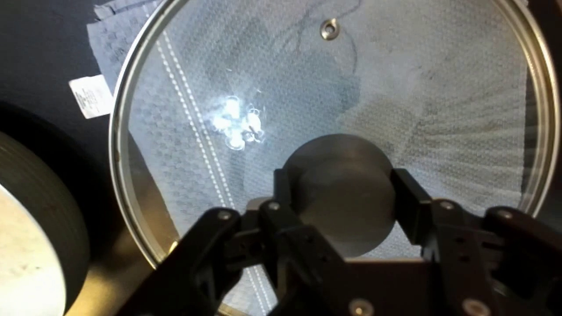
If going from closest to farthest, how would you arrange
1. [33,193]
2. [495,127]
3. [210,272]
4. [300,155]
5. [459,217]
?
[210,272]
[459,217]
[300,155]
[495,127]
[33,193]

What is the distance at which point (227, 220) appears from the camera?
4.45 inches

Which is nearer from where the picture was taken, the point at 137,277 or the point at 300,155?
the point at 300,155

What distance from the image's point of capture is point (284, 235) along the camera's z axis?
0.325 ft

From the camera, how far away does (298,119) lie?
29.0 centimetres

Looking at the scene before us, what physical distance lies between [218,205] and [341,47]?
0.622 feet

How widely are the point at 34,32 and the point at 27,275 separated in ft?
0.882

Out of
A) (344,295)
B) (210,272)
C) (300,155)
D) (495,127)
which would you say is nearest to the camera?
(344,295)

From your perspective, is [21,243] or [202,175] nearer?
[202,175]

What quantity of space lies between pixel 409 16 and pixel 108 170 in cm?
30.6

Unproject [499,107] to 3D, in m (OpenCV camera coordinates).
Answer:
(0.158, -0.038, 0.236)

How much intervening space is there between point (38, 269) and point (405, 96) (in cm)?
42.4

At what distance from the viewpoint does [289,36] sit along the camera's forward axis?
263mm

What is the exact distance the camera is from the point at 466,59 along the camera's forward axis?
0.788 ft

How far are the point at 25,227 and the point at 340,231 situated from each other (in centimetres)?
35.6

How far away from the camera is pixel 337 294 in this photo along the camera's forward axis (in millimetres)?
72

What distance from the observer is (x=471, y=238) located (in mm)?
97

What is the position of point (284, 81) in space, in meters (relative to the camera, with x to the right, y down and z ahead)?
(0.001, -0.067, 0.277)

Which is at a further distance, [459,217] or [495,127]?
[495,127]

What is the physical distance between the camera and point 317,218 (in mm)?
151

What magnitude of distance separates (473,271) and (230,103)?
0.238 meters

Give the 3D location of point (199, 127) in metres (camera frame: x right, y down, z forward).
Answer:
(-0.076, -0.029, 0.294)

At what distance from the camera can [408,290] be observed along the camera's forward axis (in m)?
0.085
